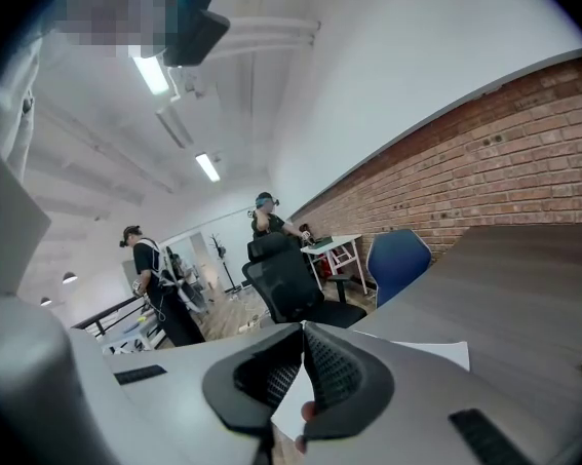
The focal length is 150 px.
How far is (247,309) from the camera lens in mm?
2911

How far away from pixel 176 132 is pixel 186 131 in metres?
0.148

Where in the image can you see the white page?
(435, 349)

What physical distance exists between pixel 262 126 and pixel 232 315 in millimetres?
3868

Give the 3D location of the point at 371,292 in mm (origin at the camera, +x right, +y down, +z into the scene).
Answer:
(1127, 832, 1918)

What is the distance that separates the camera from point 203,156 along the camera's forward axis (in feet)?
8.801

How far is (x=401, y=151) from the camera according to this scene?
0.990m

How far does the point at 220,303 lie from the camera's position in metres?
3.838

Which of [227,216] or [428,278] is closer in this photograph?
[428,278]

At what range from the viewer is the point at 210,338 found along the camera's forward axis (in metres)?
2.174

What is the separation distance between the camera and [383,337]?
30.7 cm

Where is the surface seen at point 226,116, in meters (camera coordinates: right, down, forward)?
(-1.146, -2.042, 2.318)

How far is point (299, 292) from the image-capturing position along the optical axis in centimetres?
129.1

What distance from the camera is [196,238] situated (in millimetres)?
4558

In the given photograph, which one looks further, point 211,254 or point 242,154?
point 211,254

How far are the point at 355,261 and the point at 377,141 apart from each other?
1.651m

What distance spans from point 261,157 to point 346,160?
10.621 feet

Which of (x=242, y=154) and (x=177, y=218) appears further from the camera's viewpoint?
(x=177, y=218)
